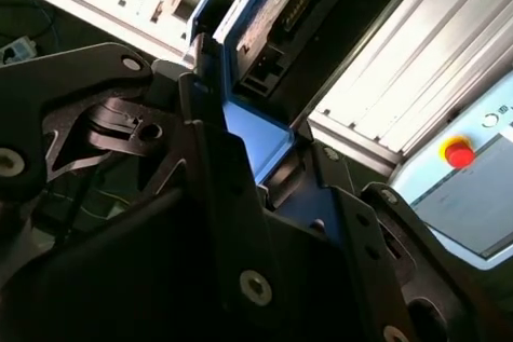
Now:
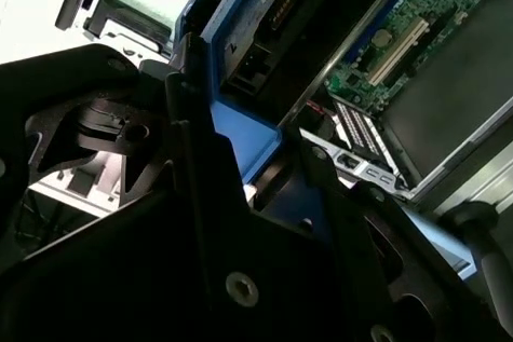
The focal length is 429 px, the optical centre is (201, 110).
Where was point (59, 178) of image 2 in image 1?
[153, 21]
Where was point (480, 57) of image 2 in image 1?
out of view
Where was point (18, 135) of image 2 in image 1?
on the gripper
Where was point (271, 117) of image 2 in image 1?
moved
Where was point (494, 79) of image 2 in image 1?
out of view
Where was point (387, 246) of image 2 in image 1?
on the gripper
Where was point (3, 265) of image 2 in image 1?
on the gripper
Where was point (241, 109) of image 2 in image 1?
moved
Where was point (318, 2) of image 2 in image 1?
moved
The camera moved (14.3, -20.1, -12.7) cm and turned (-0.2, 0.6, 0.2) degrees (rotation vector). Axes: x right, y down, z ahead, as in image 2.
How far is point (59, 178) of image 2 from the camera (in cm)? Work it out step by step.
Match in image 1: (153, 21)
Lens distortion: small
Without the rotation = (153, 21) rotated by (0.2, -0.6, -0.2) degrees = (148, 20)
Parallax in y = 20 - 178 = -158 px
Pixels from centre = 20 - 110 = -90 px
Depth = (focal length * move down - pixels from centre * move ahead) / parallax = (429 * (-20.1) - (-90) * (-12.7)) / (-158) = (-8622.9 - 1143) / (-158) = -9765.9 / (-158) = 61.8 cm
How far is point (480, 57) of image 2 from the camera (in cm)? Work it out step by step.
Match in image 1: out of view, so can't triangulate
Estimated depth ~ 40.1 cm
